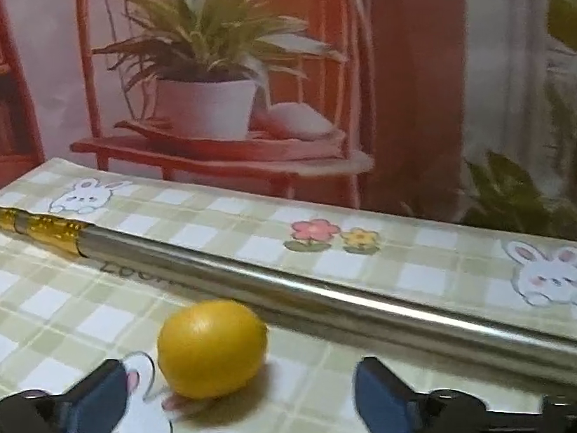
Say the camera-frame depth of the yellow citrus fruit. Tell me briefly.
Looks like 274 millimeters.

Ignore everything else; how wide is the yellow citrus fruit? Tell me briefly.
61 millimeters, roughly.

